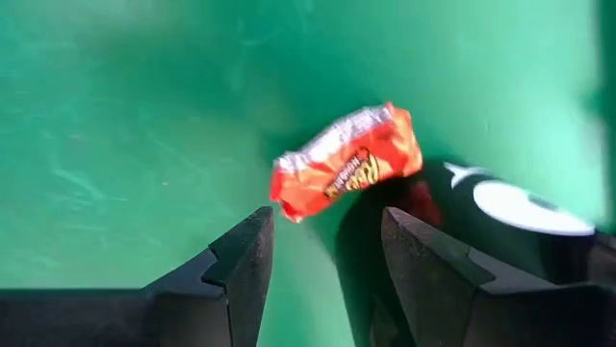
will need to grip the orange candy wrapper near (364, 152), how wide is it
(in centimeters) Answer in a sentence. A grasp on the orange candy wrapper near (364, 152) requires a jaw opening of about 3.1 centimeters.
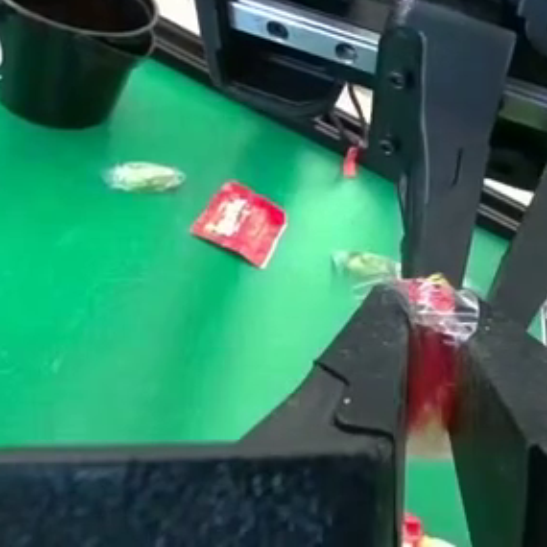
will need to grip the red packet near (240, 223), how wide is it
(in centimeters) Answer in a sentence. A grasp on the red packet near (240, 223) requires a jaw opening of about 7.0 centimeters.
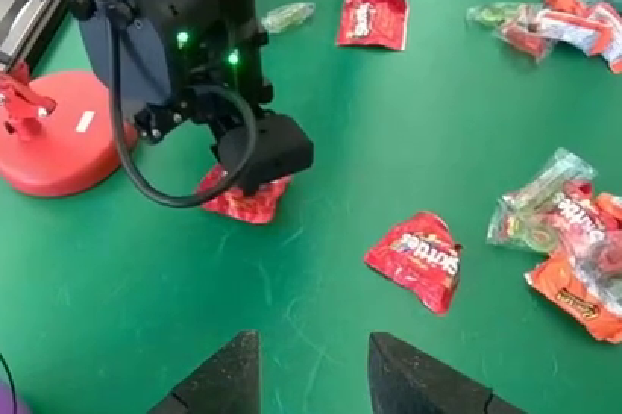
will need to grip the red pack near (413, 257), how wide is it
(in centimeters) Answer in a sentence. A grasp on the red pack near (413, 257) requires a jaw opening of about 6.8 centimeters.
